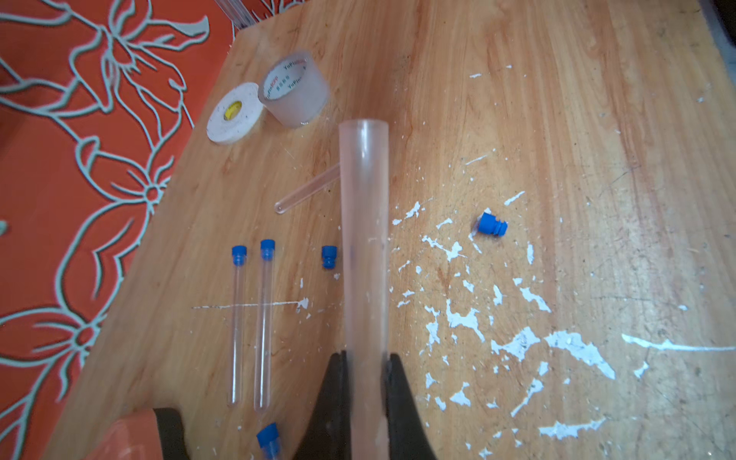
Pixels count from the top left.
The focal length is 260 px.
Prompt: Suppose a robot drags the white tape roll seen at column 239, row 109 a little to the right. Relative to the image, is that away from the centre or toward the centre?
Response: Toward the centre

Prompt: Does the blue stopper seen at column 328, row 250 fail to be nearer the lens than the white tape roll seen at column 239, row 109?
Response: No

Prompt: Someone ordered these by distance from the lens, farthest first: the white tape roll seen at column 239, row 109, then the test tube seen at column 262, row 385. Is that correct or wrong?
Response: Correct

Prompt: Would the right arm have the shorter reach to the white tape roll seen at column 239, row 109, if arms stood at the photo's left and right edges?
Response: No

